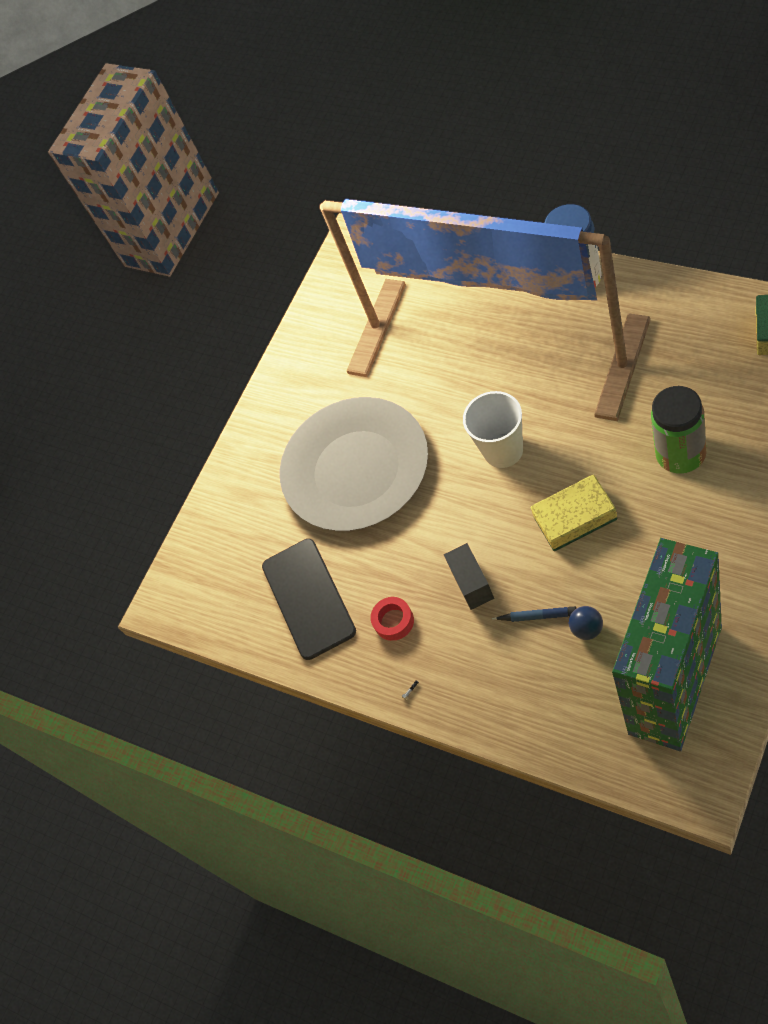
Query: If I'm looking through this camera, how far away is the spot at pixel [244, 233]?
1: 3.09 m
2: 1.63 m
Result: 1
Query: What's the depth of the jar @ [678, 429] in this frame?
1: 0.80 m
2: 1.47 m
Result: 2
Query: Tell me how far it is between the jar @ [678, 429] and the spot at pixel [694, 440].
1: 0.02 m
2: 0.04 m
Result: 2
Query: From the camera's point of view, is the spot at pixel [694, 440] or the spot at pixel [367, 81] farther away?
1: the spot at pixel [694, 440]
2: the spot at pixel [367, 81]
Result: 2
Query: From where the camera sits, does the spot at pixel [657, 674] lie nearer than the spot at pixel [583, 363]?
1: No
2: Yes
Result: 2
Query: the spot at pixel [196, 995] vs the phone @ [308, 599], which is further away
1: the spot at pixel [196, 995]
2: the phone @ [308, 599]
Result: 1
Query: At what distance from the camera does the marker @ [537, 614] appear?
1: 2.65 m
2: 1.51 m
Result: 2
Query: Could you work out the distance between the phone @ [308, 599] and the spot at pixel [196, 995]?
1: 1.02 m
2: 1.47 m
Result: 1
